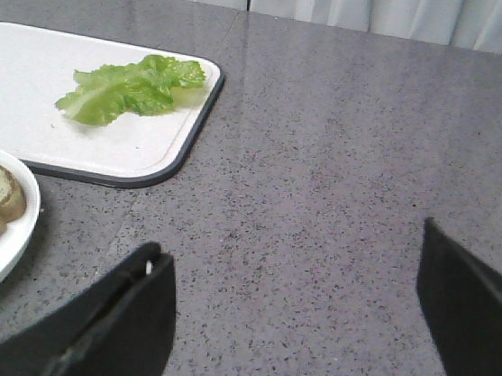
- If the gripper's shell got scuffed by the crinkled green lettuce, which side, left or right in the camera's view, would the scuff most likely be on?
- Left
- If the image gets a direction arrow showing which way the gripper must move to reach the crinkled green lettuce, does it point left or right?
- Left
